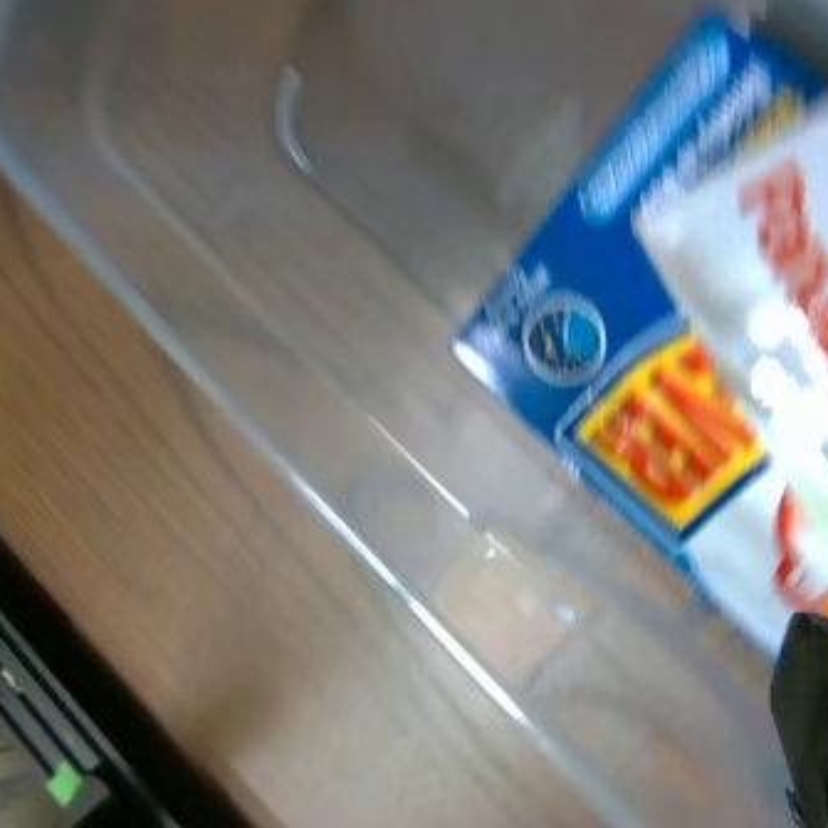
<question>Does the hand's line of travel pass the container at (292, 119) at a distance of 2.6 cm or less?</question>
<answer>No.</answer>
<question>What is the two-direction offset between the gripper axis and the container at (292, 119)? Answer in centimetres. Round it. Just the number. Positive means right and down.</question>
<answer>-3, -4</answer>
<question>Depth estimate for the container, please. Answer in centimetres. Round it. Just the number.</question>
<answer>26</answer>
